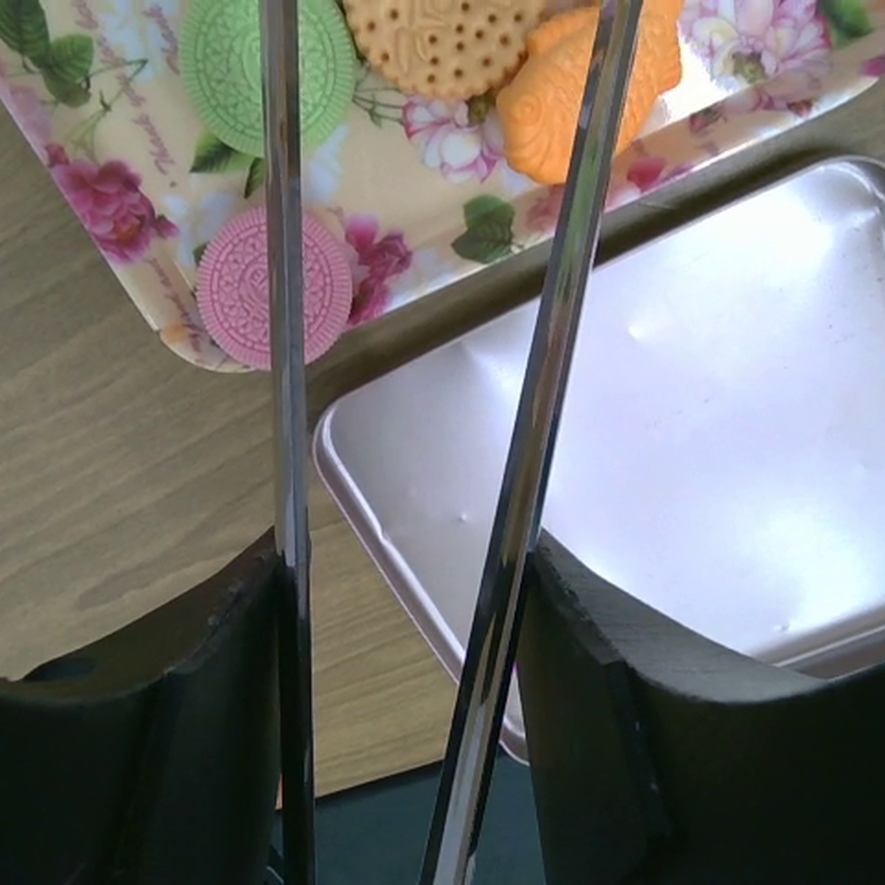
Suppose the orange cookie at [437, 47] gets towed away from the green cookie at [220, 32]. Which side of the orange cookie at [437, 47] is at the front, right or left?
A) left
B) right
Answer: B
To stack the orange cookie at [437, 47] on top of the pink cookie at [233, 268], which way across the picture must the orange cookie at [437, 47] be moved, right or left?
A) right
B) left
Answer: B
